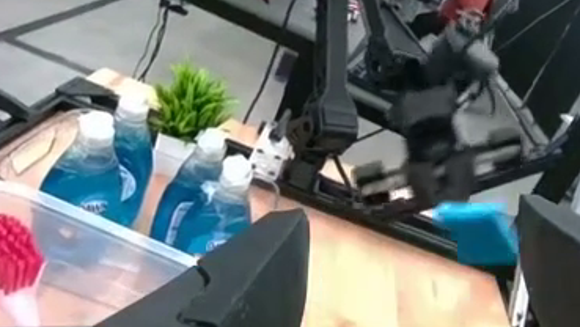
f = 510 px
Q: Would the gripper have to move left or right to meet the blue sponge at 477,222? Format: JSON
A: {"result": "right"}
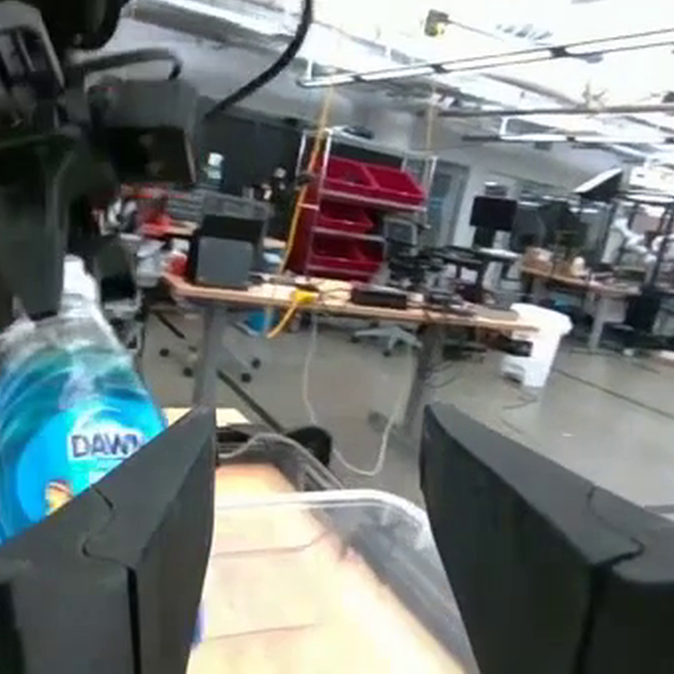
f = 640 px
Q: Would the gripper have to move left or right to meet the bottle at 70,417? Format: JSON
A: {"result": "left"}
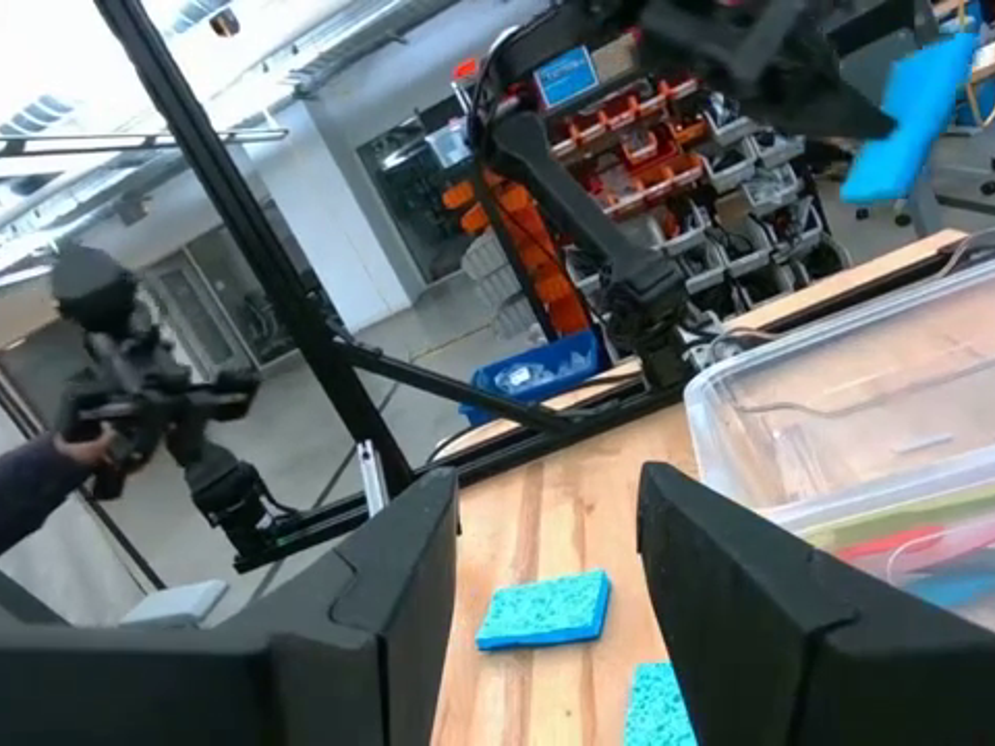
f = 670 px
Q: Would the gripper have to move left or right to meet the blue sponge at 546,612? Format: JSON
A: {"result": "right"}
